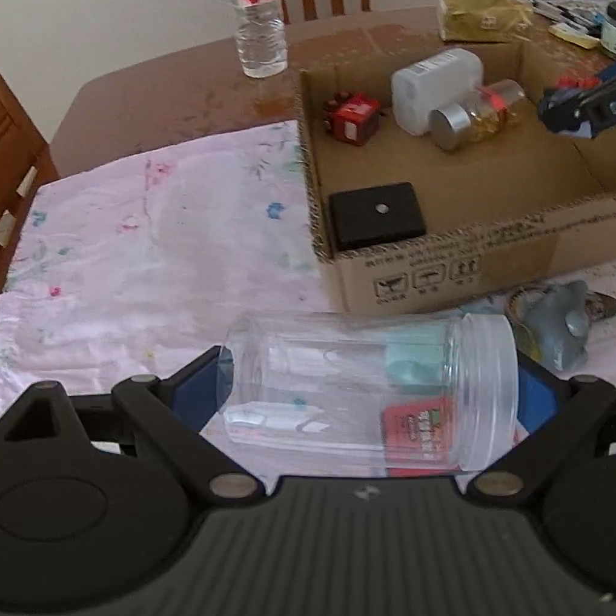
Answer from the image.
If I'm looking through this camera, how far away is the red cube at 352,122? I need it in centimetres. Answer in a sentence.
The distance between the lens and the red cube at 352,122 is 39.5 centimetres.
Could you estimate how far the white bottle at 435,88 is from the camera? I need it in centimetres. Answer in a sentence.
Relative to the camera, the white bottle at 435,88 sits at a depth of 38.5 centimetres.
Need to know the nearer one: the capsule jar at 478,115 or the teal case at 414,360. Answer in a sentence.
Of the capsule jar at 478,115 and the teal case at 414,360, the one in front from the camera's view is the teal case.
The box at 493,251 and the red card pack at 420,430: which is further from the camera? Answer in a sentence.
Of the box at 493,251 and the red card pack at 420,430, the one farther from the camera is the box.
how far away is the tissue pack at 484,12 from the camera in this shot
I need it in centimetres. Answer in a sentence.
From the lens, the tissue pack at 484,12 is about 54.4 centimetres away.
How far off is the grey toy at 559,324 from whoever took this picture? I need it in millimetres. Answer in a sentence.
Relative to the camera, the grey toy at 559,324 sits at a depth of 240 millimetres.
